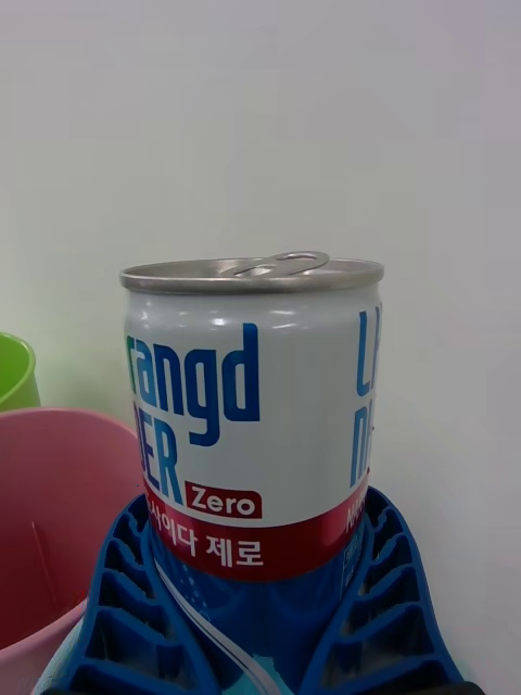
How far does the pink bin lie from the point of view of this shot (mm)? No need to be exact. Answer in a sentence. The pink bin lies at roughly 329 mm from the camera.
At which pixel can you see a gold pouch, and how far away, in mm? I'd need a view that shows the gold pouch, and this one doesn't.
